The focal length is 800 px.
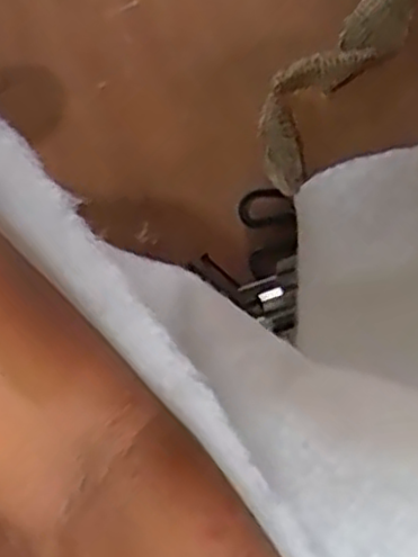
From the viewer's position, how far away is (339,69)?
0.640 meters

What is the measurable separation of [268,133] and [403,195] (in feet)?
0.518

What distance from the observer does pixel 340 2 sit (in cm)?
65.5

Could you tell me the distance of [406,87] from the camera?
0.683 meters

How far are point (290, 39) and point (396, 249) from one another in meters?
0.251

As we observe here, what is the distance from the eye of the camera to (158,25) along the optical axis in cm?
68.4

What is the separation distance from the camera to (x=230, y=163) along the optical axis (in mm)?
614

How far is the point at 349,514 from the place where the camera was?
0.368 metres

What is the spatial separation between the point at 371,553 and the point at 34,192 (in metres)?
0.216

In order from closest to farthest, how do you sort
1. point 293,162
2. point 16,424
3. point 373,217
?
1. point 16,424
2. point 373,217
3. point 293,162

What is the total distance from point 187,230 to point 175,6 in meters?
0.220

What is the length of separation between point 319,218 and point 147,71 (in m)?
0.256

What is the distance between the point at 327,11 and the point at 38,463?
480 mm

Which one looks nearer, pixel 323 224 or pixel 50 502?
pixel 50 502

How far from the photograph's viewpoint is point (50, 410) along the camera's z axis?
0.302 meters

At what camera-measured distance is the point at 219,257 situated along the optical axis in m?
0.593

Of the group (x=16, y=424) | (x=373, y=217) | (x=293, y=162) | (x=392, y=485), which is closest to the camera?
(x=16, y=424)

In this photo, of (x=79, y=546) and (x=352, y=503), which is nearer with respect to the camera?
(x=79, y=546)

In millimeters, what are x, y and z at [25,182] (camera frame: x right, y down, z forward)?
(-70, -37, 305)

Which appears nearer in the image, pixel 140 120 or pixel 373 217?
pixel 373 217

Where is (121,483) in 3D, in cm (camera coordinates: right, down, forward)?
(-3.4, 7.9, 31.9)

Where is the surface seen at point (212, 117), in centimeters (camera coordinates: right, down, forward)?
(0.3, -13.0, 63.4)

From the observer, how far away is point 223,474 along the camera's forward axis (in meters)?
0.345
